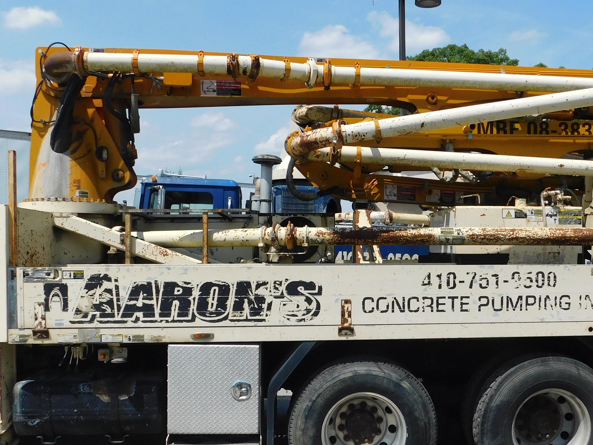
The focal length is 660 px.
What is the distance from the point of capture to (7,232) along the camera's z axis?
450 centimetres

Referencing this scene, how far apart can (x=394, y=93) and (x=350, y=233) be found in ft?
5.19

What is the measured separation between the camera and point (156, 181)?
10.5 m

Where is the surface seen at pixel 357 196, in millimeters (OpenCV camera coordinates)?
(530, -223, 5695)

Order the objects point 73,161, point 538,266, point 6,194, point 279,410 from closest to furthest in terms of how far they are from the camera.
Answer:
point 538,266
point 73,161
point 279,410
point 6,194

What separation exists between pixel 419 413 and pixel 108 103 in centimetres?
335

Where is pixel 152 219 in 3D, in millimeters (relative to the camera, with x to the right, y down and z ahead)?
(-1180, -21, 5562)

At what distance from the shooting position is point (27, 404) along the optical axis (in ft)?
15.0

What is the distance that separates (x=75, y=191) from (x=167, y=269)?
4.26ft

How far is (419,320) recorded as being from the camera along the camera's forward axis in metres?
4.46

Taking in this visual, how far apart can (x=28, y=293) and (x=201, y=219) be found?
1565mm

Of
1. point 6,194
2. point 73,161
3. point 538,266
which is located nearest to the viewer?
point 538,266

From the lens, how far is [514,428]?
184 inches

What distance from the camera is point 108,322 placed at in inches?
178

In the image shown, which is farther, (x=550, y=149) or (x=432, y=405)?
(x=550, y=149)

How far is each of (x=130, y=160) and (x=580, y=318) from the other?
148 inches

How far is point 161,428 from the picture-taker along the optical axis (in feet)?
15.3

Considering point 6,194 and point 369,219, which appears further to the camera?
point 6,194

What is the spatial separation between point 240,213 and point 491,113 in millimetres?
2162

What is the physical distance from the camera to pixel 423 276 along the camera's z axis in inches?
176

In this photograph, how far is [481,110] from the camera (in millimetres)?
4934

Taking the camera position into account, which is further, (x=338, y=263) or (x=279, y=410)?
(x=279, y=410)

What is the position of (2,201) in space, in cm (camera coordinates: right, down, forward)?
(-560, -38, 1318)
